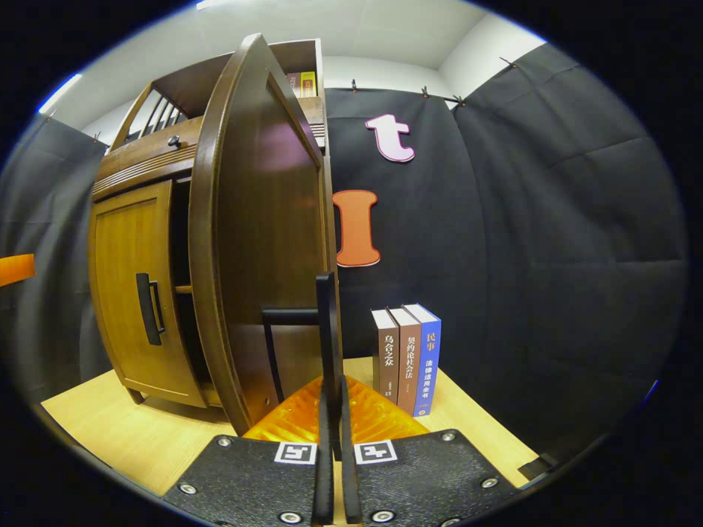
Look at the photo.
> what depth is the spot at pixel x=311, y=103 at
0.346 meters
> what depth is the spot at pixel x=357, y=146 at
0.838 meters
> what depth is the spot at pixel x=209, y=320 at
0.099 meters
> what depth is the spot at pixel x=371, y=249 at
0.837 meters
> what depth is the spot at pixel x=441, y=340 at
0.858 meters
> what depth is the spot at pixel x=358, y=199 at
0.827 meters
